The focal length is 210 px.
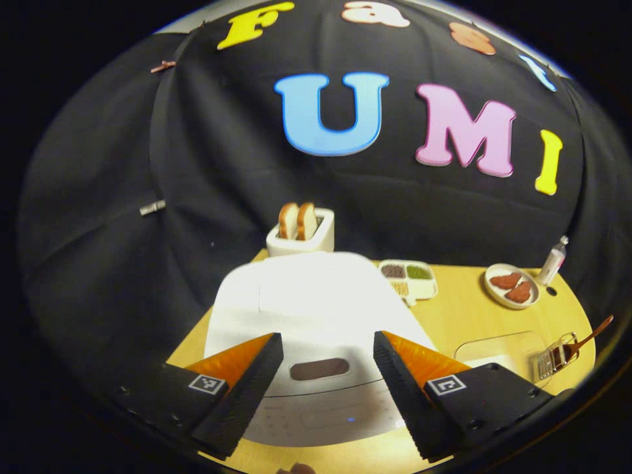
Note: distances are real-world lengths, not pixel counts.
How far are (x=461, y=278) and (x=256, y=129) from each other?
2.570 feet

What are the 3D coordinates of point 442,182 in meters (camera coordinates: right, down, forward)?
(0.356, -0.178, 0.502)

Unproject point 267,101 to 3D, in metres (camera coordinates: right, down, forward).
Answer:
(-0.148, -0.454, 0.489)

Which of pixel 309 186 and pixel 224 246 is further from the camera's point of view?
pixel 224 246

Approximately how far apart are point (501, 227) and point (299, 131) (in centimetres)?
72.9

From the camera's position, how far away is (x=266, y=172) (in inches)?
23.45

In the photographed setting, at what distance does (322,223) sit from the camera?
538 mm

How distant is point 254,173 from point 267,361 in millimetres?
605

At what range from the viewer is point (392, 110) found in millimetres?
446

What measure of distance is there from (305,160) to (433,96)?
0.441 metres

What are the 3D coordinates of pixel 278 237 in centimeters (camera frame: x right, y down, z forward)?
(-8.5, 0.2, 46.4)

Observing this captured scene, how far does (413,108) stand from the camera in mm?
427

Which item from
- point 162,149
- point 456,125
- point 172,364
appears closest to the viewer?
point 172,364

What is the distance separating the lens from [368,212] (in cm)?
59.6

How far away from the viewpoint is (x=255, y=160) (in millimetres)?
582

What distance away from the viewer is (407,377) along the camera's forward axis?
0.250 feet

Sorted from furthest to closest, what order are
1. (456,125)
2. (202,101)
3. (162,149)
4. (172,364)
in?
(162,149), (202,101), (456,125), (172,364)

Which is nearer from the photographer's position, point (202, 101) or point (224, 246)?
point (202, 101)

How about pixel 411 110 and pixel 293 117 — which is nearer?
pixel 411 110

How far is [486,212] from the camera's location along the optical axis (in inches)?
19.40

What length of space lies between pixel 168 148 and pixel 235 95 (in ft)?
1.037

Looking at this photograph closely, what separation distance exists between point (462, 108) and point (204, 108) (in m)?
0.798

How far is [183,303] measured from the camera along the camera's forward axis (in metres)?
0.739
